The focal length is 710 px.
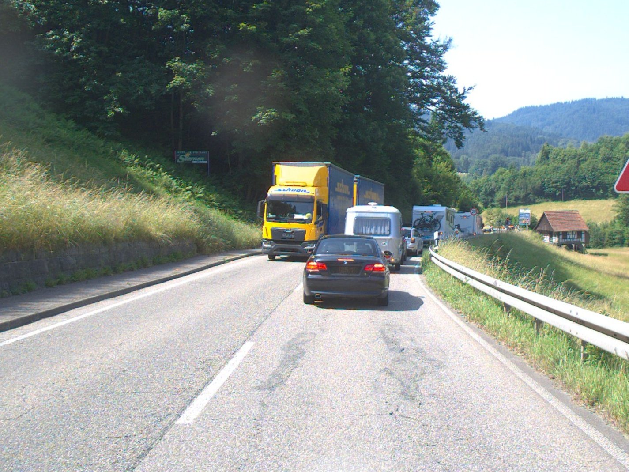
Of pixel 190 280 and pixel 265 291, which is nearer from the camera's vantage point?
pixel 265 291

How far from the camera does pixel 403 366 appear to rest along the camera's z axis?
8049 mm

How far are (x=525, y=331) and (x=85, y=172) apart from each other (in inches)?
999

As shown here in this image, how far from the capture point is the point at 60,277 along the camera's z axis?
16610 millimetres

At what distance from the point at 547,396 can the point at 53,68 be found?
40506mm

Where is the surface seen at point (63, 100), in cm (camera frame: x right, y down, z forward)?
(-1584, -818, 4623)

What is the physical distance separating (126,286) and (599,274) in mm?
59397

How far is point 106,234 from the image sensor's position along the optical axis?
19814 millimetres

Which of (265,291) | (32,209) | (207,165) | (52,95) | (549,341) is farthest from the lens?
(207,165)

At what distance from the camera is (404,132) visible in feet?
231

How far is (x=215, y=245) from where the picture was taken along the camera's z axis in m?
31.8

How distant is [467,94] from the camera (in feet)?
252

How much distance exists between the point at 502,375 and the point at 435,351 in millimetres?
1631

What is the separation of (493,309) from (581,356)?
4.23m

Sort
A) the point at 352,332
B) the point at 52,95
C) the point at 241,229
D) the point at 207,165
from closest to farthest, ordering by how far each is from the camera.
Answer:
the point at 352,332
the point at 241,229
the point at 52,95
the point at 207,165

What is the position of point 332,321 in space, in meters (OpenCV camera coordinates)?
(0.30, 1.35, 11.78)

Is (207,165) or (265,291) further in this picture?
(207,165)

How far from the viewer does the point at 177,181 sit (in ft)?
136

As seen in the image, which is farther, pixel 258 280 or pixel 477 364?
pixel 258 280

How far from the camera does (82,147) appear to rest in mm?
37600

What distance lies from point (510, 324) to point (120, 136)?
38276mm

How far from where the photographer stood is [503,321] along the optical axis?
1045 cm

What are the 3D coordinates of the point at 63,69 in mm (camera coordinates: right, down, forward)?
(-14249, -9061, 41575)
